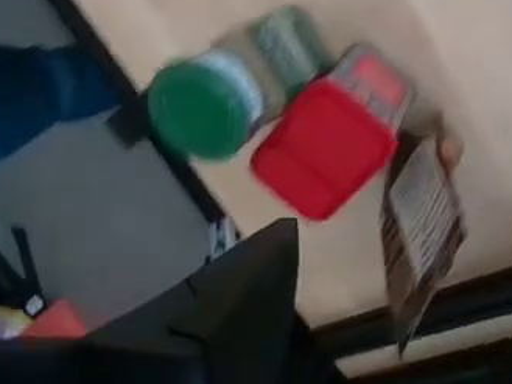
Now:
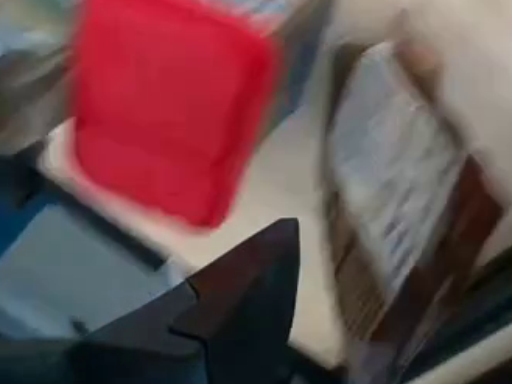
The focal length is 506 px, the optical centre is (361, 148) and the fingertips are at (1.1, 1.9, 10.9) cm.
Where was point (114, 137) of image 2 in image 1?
[287, 159]
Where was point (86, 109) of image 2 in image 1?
[278, 139]
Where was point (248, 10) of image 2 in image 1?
[388, 118]
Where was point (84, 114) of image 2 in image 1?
[276, 141]
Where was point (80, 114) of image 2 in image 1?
[270, 139]
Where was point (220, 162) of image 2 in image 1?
[343, 191]
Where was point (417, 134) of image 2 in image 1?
[441, 197]
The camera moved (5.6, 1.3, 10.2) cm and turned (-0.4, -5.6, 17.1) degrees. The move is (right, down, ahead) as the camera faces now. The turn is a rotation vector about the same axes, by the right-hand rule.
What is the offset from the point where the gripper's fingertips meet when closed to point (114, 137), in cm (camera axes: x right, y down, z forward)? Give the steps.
In image 1: (287, 159)
Lens distortion: small
With the camera's turn undone = (287, 159) rotated by (0.4, 5.6, -17.1) degrees = (342, 169)
Disparity in x = 342 - 114 = 228 px
Pixels from centre = 342 - 361 = -19 px
Depth = (focal length * move right - pixels from centre * move ahead) / disparity = (506 * 5.6 - (-19) * 10.2) / 228 = (2833.6 - (-193.8)) / 228 = 3027.4 / 228 = 13.3 cm
Right of the camera = (x - centre x) * depth / focal length = (114 - 361) * 13.3 / 506 = -6.5 cm
Down from the camera = (y - centre y) * depth / focal length = (137 - 148) * 13.3 / 506 = -0.3 cm
From the fingertips = (right, down, depth) - fingertips = (-6.5, -0.3, 13.3) - (1.1, 1.9, 10.9) = (-7.6, -2.2, 2.4) cm
Is that point where the fingertips would close? no
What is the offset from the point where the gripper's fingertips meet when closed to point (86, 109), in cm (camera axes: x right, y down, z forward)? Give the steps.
In image 1: (278, 139)
Lens distortion: small
With the camera's turn undone = (278, 139) rotated by (0.4, 5.6, -17.1) degrees = (328, 153)
Disparity in x = 328 - 86 = 242 px
Pixels from centre = 328 - 361 = -33 px
Depth = (focal length * move right - pixels from centre * move ahead) / disparity = (506 * 5.6 - (-33) * 10.2) / 242 = (2833.6 - (-336.6)) / 242 = 3170.2 / 242 = 13.1 cm
Right of the camera = (x - centre x) * depth / focal length = (86 - 361) * 13.1 / 506 = -7.1 cm
Down from the camera = (y - centre y) * depth / focal length = (109 - 148) * 13.1 / 506 = -1.0 cm
From the fingertips = (right, down, depth) - fingertips = (-7.1, -1.0, 13.1) - (1.1, 1.9, 10.9) = (-8.2, -2.9, 2.2) cm
Is that point where the fingertips would close? no
